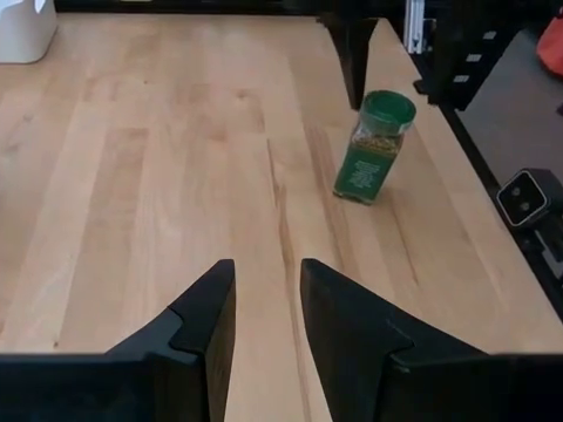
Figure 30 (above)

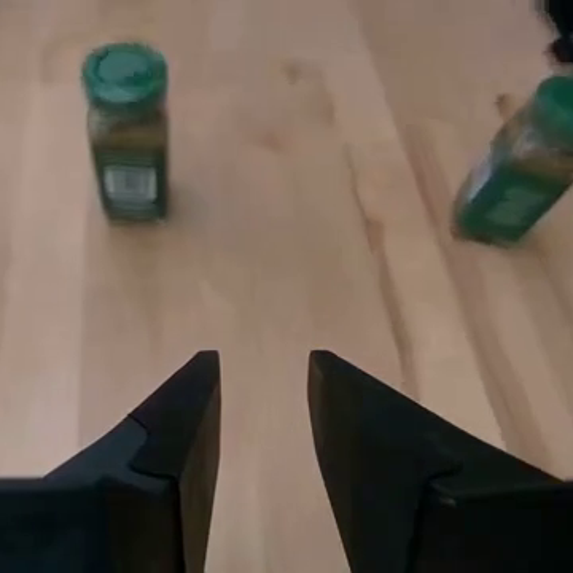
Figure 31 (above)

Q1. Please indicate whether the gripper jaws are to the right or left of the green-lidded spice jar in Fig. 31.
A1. right

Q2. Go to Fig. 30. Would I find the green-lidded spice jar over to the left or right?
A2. right

